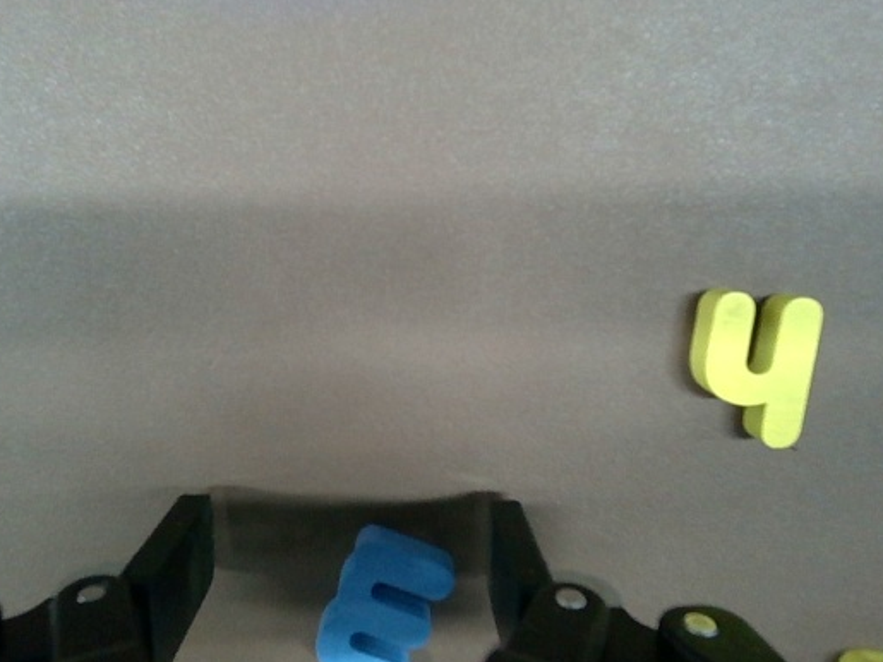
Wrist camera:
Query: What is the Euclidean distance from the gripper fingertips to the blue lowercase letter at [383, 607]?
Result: approximately 1.9 cm
